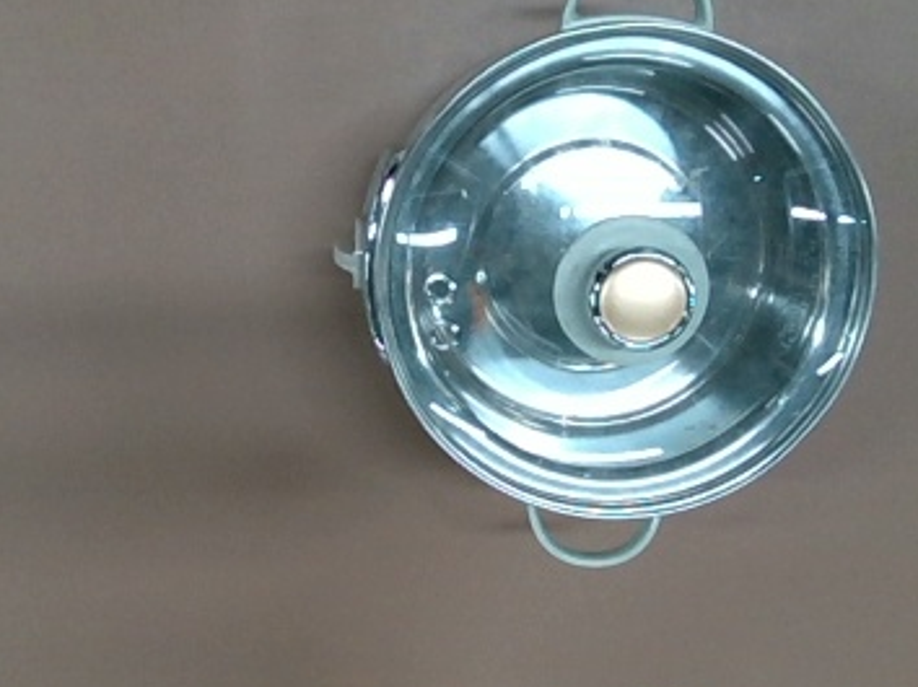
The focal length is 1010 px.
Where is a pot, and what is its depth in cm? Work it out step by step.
Location: (610, 263)
Endpoints: (435, 440), (811, 98)
Span in pixels = √((811 - 435)² + (440 - 98)²) = 508 px
True span ≈ 24.4 cm
Distance from the camera = focal length · true span / span in pixels = 1010 · 24.4 / 508 = 48.5 cm
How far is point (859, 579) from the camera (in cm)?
64.8
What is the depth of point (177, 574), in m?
0.665
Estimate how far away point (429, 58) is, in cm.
59.1
